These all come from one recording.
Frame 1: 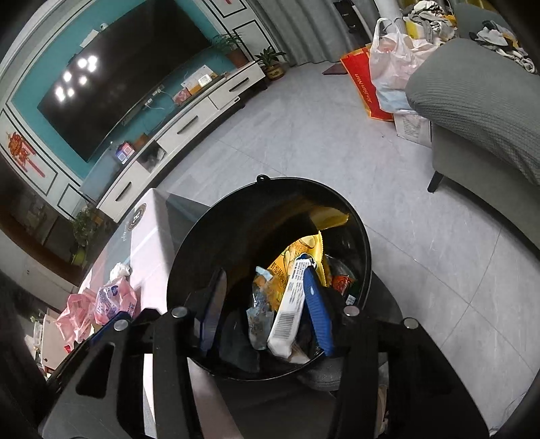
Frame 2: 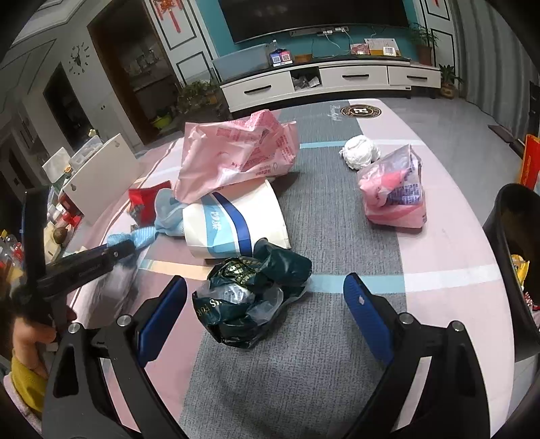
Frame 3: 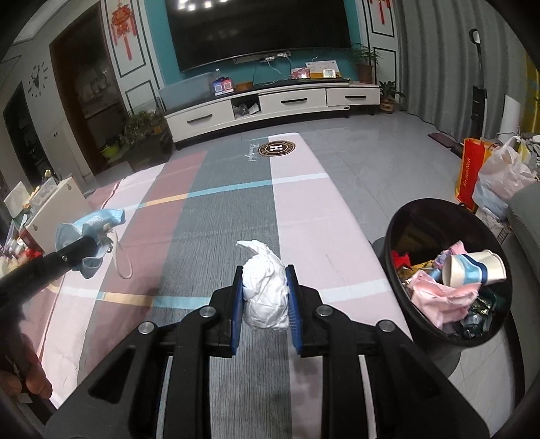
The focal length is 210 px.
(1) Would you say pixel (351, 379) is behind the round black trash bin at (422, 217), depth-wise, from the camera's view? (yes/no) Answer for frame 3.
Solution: no
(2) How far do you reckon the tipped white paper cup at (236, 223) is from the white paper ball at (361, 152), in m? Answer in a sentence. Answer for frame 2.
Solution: Measured point to point, the tipped white paper cup at (236, 223) and the white paper ball at (361, 152) are 0.154m apart.
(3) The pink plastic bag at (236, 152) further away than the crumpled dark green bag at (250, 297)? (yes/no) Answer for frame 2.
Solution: yes
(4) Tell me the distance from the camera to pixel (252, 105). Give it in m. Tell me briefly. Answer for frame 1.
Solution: Along the camera's viewing axis, pixel (252, 105) is 1.691m out.
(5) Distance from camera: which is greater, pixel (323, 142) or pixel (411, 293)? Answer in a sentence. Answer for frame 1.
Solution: Checking pixel (323, 142) against pixel (411, 293), the farther from the camera turns out to be pixel (323, 142).
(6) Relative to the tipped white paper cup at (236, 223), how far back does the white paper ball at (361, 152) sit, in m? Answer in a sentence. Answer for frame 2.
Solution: Depth-wise, the white paper ball at (361, 152) exceeds the tipped white paper cup at (236, 223) by 0.033m.
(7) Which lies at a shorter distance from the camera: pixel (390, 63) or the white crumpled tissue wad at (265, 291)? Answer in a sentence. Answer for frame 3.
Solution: Of pixel (390, 63) and the white crumpled tissue wad at (265, 291), the camera is closer to the white crumpled tissue wad at (265, 291).
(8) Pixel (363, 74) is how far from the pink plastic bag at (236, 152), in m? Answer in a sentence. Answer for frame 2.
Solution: The estimated distance from pixel (363, 74) to the pink plastic bag at (236, 152) is 1.747m.
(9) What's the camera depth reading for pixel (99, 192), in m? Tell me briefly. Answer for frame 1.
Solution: The photo places pixel (99, 192) at a depth of 1.453m.
